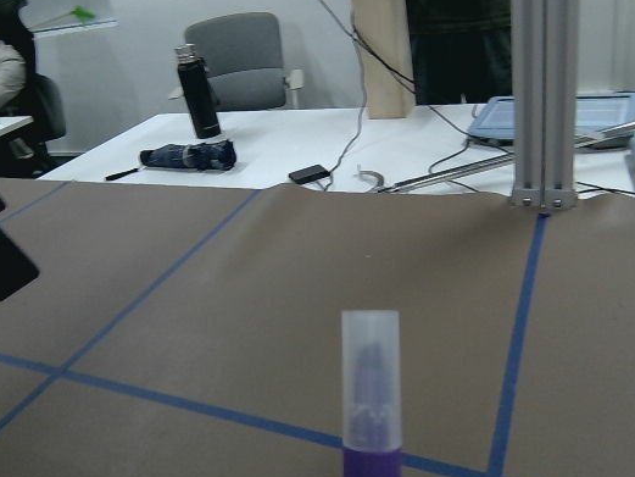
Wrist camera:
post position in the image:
(542,82)
